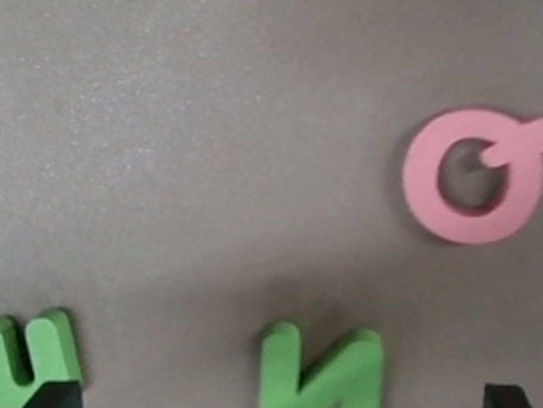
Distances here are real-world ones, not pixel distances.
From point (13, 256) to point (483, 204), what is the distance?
0.12 metres

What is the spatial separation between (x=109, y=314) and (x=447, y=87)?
0.10 metres

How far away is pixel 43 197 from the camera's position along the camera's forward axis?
204 mm

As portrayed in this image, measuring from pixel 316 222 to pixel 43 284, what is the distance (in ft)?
0.24

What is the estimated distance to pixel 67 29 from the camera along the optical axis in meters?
0.20

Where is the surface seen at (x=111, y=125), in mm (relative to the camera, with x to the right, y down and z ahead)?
(-40, -20, 198)

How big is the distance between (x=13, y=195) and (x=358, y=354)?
97 mm

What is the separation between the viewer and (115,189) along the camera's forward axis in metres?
0.20

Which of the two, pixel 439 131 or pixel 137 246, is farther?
pixel 137 246

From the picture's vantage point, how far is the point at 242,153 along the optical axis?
19.6 cm

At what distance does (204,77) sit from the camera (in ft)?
0.63

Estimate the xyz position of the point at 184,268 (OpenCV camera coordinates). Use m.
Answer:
(-0.022, 0.016, 0.203)

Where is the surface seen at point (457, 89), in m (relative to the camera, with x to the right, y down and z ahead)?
(0.045, -0.028, 0.186)

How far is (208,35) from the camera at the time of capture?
191 mm

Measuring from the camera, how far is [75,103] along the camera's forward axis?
19.8cm

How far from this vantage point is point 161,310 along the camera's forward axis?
8.13 inches

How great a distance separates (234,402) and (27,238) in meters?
0.07

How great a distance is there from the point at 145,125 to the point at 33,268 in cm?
4.8

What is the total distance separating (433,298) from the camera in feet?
0.65

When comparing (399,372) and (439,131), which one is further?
(399,372)
